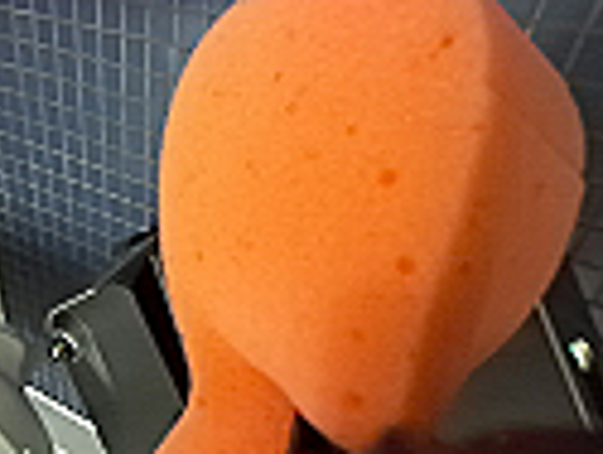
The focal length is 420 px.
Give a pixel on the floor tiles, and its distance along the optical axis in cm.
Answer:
(50, 147), 82.5 cm

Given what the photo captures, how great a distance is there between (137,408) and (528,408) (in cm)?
50.0

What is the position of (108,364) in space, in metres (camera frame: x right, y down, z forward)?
(-0.282, 0.202, 0.591)

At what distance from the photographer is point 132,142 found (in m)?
0.75

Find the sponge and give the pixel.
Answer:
[378,219]

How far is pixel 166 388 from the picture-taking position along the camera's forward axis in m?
0.55

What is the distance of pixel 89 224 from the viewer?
87.9 cm

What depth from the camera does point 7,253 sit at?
3.417 ft

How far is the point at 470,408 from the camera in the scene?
0.40 meters

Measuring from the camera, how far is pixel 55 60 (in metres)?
0.73

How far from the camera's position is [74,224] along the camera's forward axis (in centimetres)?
89.7

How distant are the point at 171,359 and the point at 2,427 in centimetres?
31.1

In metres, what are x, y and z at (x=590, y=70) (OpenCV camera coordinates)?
(0.320, -0.174, 0.498)

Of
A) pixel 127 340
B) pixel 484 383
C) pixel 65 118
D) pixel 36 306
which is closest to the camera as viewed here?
pixel 484 383

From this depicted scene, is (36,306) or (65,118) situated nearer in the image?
(65,118)

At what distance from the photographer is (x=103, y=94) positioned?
727 mm

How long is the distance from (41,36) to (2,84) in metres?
0.17

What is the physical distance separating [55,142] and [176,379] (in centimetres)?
57.4

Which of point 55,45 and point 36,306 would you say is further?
point 36,306
